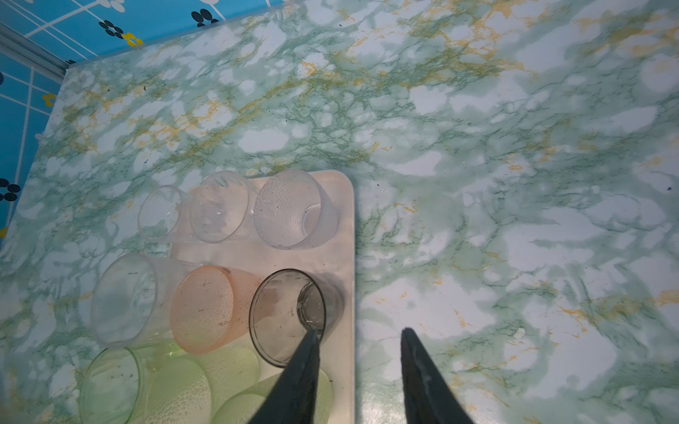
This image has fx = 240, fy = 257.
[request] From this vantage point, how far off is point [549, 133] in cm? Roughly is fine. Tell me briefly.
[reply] 26 cm or so.
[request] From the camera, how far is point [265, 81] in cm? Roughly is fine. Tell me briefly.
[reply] About 39 cm.
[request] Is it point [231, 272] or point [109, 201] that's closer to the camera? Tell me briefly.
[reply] point [231, 272]
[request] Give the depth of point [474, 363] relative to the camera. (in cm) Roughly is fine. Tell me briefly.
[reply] The depth is 23 cm.
